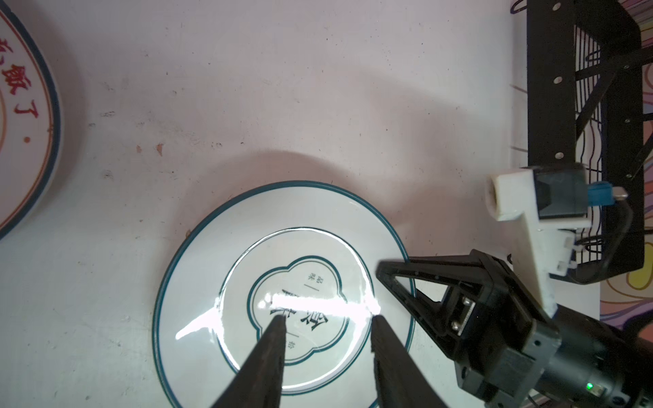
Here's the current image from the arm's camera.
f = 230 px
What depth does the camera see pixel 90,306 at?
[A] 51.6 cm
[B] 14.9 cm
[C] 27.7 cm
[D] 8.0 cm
[B]
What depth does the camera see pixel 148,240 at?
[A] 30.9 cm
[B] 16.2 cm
[B]
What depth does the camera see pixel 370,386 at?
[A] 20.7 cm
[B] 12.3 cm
[A]
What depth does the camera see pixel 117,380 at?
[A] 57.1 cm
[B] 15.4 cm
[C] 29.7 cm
[B]
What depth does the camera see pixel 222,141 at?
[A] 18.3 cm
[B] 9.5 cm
[A]
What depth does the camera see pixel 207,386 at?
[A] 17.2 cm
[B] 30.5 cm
[A]
